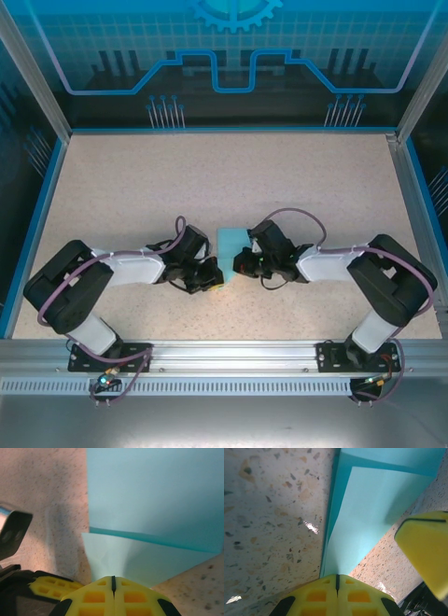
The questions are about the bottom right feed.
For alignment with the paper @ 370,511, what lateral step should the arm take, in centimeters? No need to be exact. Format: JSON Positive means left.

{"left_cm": -2}

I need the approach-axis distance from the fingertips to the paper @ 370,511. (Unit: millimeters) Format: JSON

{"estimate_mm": 13}

